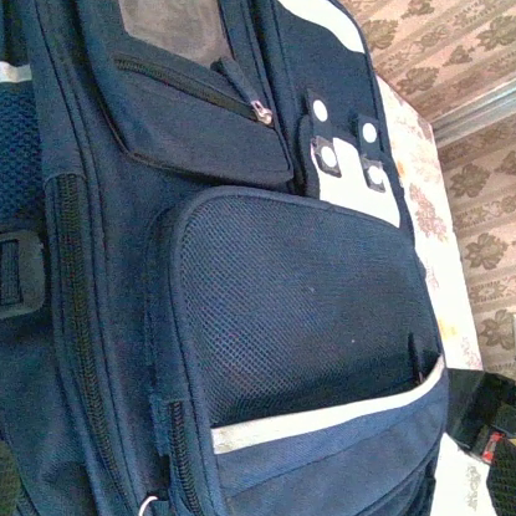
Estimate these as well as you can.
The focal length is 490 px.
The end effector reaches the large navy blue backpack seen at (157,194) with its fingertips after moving 39 mm to the left, 17 mm up and 135 mm forward.
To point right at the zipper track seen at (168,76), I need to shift 38 mm to the left and 62 mm up.
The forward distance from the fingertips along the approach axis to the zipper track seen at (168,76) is 180 mm.
